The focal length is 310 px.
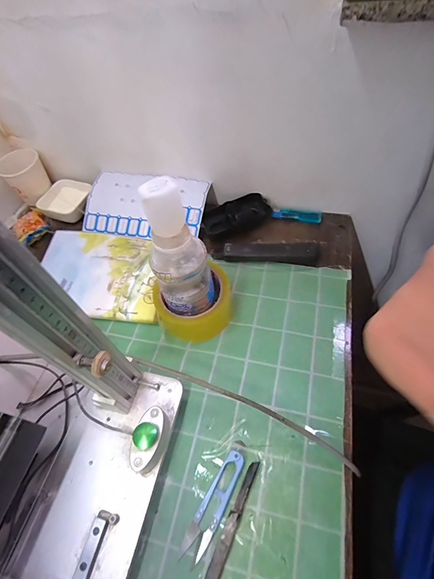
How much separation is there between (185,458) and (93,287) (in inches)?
10.30

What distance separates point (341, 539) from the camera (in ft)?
0.928

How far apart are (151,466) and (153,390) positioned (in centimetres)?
7.6

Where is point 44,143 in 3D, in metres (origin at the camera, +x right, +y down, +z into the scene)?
(-0.292, -0.247, 0.531)

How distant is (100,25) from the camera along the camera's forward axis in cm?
37.0

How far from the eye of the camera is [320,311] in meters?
0.415

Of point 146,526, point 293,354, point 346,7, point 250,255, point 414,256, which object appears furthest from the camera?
point 414,256

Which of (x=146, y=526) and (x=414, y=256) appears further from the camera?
(x=414, y=256)

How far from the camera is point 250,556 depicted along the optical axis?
28.3 centimetres

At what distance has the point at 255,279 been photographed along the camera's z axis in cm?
45.4

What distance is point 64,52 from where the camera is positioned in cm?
40.4

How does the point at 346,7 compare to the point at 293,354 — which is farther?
the point at 293,354

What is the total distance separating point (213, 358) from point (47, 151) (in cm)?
46.4

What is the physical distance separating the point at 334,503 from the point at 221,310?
223 mm

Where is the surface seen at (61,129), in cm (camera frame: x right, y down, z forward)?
(-24.8, -25.5, 50.1)

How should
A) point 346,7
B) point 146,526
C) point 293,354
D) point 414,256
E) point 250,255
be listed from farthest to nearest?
point 414,256
point 250,255
point 293,354
point 146,526
point 346,7

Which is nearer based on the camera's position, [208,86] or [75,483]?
[75,483]

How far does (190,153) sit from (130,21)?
168mm

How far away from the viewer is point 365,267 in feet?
1.894

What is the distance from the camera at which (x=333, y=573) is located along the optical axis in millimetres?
272

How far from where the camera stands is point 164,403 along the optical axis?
1.135 ft

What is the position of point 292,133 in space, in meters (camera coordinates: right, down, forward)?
(0.106, -0.219, 0.441)

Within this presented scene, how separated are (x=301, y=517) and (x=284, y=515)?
0.60 inches
